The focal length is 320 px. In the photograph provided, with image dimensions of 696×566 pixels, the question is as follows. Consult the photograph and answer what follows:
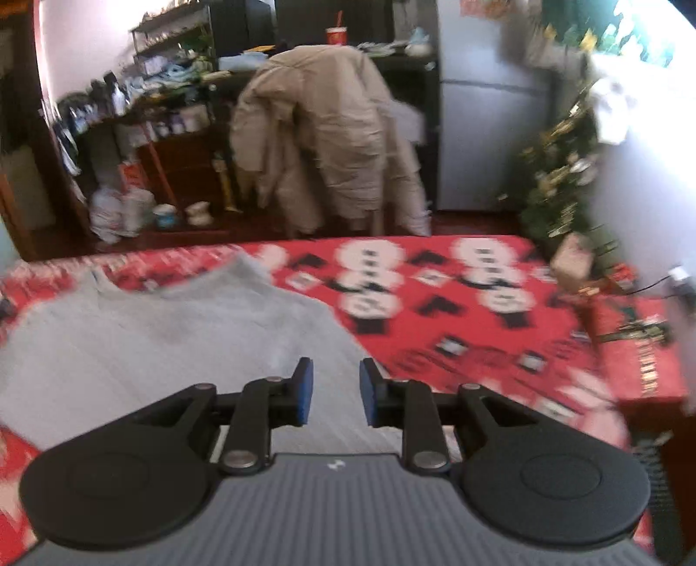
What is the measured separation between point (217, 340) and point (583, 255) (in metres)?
1.027

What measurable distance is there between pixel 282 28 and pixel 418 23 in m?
0.730

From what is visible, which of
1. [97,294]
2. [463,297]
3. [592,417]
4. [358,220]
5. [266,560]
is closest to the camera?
[266,560]

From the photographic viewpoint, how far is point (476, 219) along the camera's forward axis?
1.348 meters

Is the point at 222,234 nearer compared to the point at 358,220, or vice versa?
the point at 358,220

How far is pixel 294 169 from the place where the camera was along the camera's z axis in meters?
0.988

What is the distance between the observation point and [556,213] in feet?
3.356

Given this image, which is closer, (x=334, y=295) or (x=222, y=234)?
(x=334, y=295)

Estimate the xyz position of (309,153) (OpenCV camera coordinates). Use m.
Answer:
(-0.084, -0.427, 0.974)

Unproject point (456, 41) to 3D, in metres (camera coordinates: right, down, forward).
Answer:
(0.474, -0.960, 0.929)

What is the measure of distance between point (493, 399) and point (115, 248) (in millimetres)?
1988

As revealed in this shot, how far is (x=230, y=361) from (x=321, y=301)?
0.087 m

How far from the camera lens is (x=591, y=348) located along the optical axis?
0.662 ft

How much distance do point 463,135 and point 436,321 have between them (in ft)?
4.056

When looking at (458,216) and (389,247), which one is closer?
(389,247)

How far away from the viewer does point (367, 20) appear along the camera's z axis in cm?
125.9

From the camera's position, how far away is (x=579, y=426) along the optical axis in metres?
0.158

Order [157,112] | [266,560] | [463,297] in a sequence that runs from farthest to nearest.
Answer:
[157,112], [463,297], [266,560]

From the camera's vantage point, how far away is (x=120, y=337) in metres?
0.250

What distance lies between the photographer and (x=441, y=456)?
5.5 centimetres

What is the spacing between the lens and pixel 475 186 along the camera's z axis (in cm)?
132.3

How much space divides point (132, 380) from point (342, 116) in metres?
0.734

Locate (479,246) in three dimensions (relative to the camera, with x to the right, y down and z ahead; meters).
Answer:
(0.156, -0.044, 0.325)
